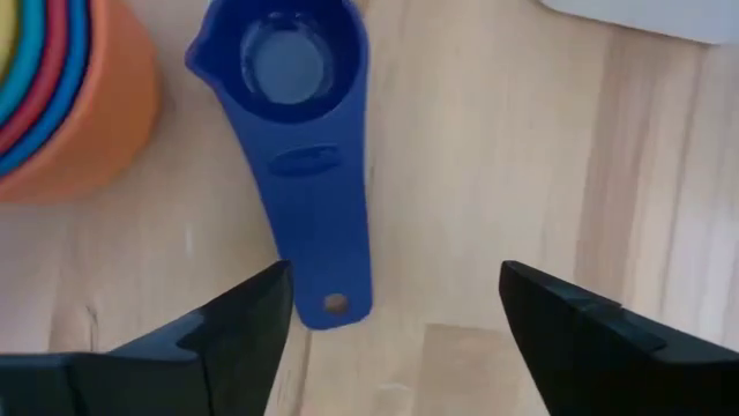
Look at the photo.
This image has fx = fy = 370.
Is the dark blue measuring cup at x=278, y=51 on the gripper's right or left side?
Left.
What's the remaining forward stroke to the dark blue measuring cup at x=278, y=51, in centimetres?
Something like 5.3 centimetres.
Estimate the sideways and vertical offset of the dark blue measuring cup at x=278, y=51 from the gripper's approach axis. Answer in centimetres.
Shift 4.3 centimetres left and 6.2 centimetres up.
